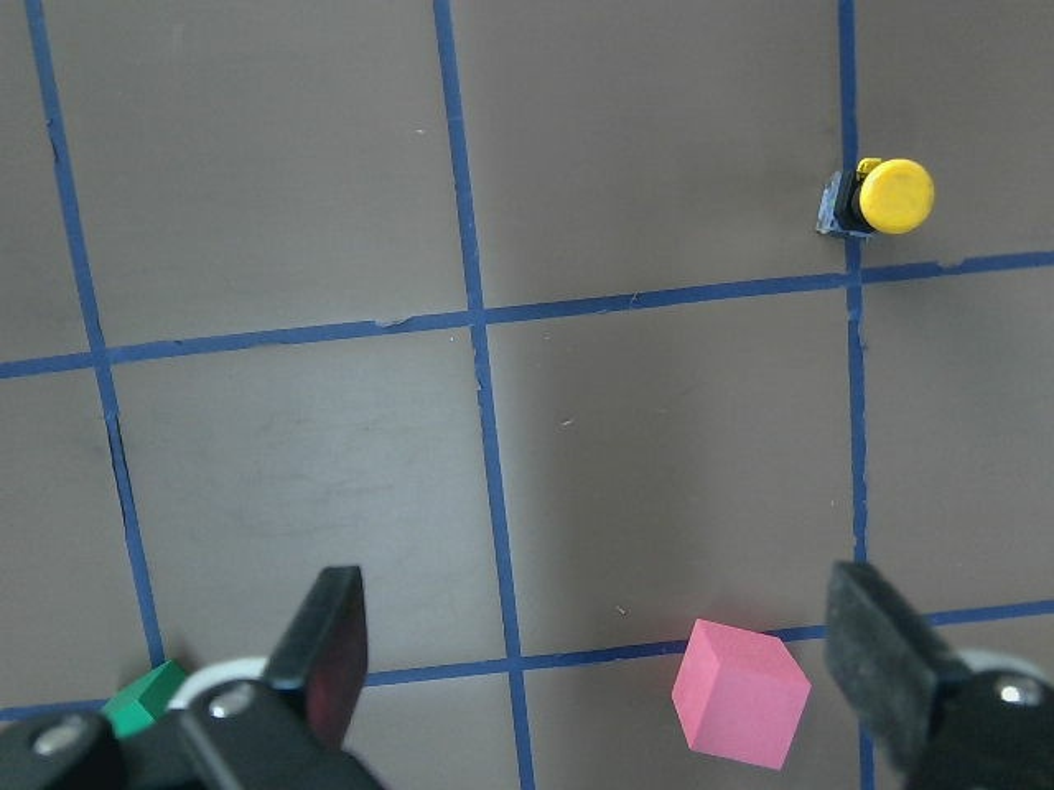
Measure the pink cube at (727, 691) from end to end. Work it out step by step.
Physical size ≈ 7.9 cm
Opposite edges: (677, 679), (802, 710)
Size in the image = √((802 − 677)² + (710 − 679)²) = 129 px
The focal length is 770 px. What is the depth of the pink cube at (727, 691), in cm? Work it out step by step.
Distance from the camera = focal length × physical size / size in the image = 770 × 7.9 / 129 = 47.2 cm
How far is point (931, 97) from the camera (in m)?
0.466
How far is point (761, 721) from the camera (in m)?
0.460
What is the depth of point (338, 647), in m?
0.124
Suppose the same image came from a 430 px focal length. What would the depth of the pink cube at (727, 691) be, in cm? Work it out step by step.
Distance from the camera = focal length × physical size / size in the image = 430 × 7.9 / 129 = 26.3 cm
